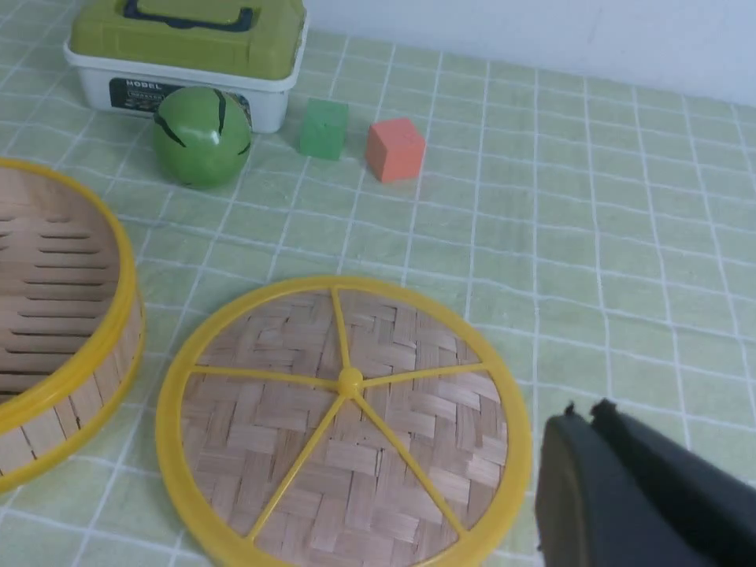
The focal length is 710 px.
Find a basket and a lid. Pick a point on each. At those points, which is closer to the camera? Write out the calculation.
Basket: pixel (40, 343), depth ≈ 40.6 cm
Lid: pixel (222, 36), depth ≈ 55.7 cm
Depths: 40.6 < 55.7
Answer: basket
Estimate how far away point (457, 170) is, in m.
0.608
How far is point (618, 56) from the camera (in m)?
0.706
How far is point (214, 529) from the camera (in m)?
0.362
